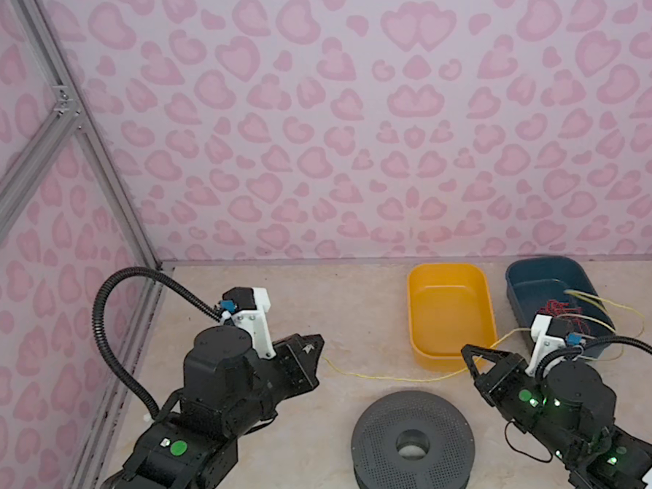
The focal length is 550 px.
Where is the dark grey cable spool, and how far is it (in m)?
(402, 487), 0.834 m
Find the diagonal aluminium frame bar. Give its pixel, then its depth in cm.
(63, 116), 91.4 cm
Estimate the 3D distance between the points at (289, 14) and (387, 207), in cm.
41.2
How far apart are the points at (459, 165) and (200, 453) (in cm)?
77.9
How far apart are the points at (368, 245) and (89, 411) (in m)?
0.653
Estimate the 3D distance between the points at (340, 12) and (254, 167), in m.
0.343
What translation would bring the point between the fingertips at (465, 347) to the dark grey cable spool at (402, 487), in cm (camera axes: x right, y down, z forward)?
-8.8, 21.8, 6.4
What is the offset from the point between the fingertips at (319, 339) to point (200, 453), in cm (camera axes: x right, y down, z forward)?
-8.4, 9.4, -22.5
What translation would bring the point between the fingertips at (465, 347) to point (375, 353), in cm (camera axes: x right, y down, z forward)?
-13.3, 3.4, 30.8
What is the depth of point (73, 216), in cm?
98.6
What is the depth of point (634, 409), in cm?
99.9
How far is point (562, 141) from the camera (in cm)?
104.1
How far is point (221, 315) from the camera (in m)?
0.613
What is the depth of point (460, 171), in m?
1.091
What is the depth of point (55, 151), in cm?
86.3
